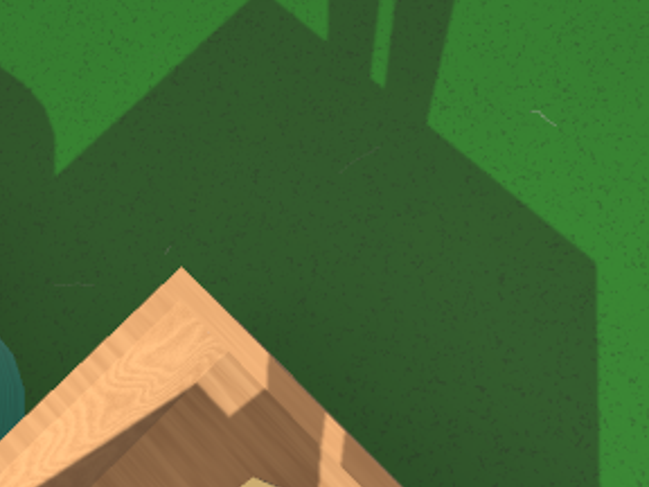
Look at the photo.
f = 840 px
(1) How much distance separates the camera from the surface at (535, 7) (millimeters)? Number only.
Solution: 216
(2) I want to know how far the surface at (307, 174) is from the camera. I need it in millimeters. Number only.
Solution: 211
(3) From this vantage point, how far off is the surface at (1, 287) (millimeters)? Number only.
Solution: 214
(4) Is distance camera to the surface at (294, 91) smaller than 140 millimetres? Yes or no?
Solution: No.
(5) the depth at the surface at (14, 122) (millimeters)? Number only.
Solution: 229
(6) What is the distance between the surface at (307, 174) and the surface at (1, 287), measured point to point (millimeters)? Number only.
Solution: 81
